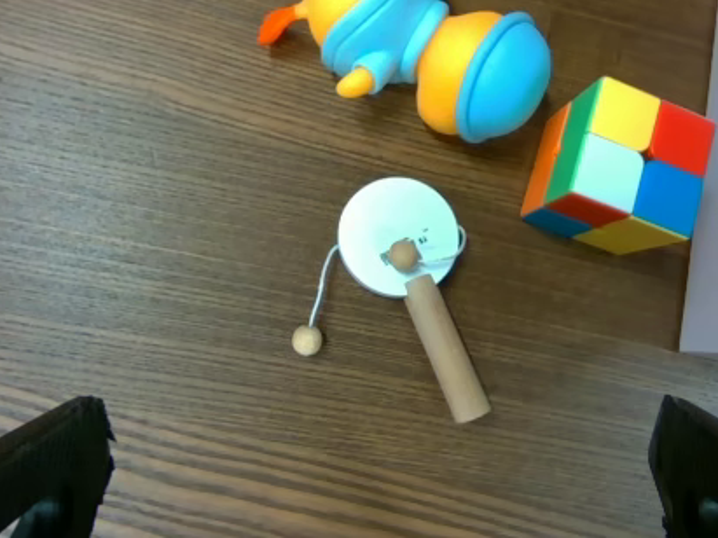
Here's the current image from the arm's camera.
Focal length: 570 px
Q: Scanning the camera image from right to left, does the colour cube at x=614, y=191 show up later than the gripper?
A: no
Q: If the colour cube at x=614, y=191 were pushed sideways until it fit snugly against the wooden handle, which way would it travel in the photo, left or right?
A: left
